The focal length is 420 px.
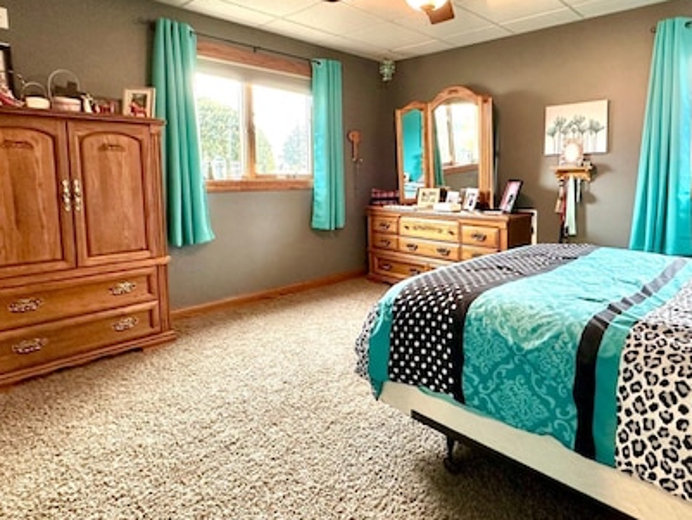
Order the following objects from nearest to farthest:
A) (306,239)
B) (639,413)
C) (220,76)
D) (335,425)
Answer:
(639,413)
(335,425)
(220,76)
(306,239)

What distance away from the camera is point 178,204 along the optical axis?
3.58 m

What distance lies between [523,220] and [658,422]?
9.31 feet

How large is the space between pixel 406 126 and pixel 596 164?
208 cm

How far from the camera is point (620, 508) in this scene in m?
1.23

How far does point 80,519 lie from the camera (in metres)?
1.76

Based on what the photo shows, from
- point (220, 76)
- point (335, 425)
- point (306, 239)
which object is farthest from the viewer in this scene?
point (306, 239)

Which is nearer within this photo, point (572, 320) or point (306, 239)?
point (572, 320)

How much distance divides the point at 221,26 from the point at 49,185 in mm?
1934

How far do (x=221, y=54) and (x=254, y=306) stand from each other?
7.39ft

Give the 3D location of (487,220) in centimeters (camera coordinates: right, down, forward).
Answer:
(130, -37, 361)

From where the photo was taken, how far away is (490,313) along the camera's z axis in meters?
1.49

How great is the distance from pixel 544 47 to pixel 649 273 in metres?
2.58

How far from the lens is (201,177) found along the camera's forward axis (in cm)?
368

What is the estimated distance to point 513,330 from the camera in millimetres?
1406

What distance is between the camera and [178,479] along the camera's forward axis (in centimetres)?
191

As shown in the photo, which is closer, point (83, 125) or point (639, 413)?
point (639, 413)

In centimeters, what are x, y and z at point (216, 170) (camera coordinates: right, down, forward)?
(-111, -84, 395)

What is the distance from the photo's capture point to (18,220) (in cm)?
273

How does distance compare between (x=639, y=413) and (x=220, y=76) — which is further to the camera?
(x=220, y=76)

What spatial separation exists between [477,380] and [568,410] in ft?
1.09

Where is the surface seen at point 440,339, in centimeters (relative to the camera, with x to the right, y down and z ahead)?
(38, 30, 162)

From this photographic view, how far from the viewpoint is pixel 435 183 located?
4324 mm
